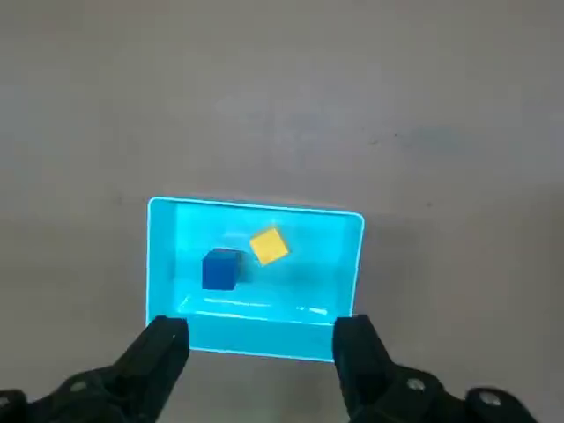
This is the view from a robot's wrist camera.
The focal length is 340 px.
[INFO] the yellow block @ [269, 246] width: 5.7 cm
[INFO] the blue block @ [218, 270] camera depth: 51.7 cm
[INFO] the blue block @ [218, 270] → the yellow block @ [269, 246] length: 9.2 cm
